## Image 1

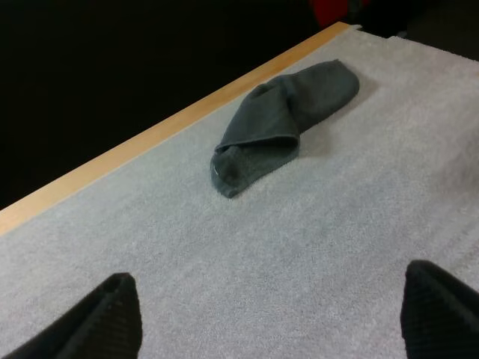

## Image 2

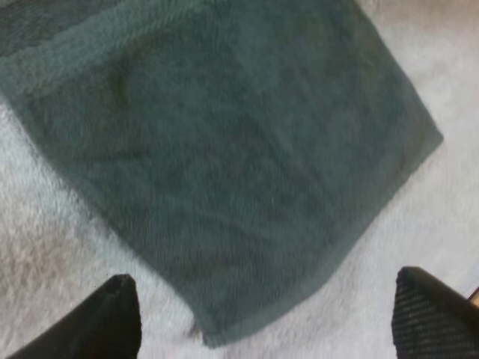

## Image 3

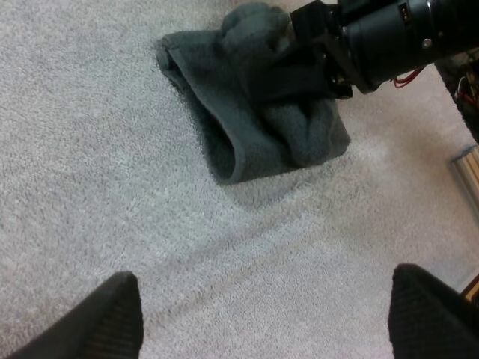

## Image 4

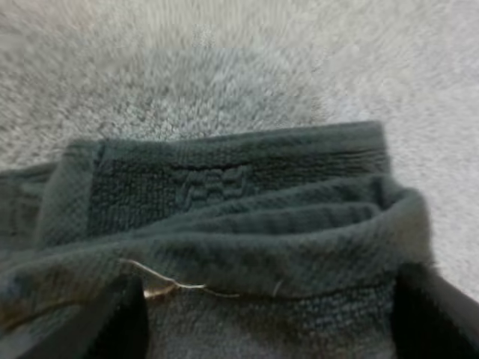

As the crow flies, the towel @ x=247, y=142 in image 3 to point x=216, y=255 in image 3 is 89 millimetres.
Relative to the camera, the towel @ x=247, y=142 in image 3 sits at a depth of 351 millimetres.
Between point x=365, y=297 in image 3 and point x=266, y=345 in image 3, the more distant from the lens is point x=365, y=297 in image 3.
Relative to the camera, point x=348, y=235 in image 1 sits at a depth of 513 millimetres.
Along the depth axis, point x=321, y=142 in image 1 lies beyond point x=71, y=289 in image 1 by 104 millimetres.
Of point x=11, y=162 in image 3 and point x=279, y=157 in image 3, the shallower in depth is point x=11, y=162 in image 3.
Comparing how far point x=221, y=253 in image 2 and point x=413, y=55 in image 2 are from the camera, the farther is point x=413, y=55 in image 2.
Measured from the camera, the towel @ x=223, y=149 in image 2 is 323 millimetres away.
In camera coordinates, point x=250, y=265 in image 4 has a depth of 115 millimetres.
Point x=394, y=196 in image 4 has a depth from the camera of 125 millimetres.
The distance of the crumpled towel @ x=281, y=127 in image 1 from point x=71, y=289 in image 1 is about 331 millimetres.
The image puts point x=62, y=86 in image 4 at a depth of 177 millimetres.
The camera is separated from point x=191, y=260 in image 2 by 306 millimetres.
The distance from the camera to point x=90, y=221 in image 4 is 133 millimetres.
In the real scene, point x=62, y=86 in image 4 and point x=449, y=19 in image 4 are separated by 161 millimetres, point to point.
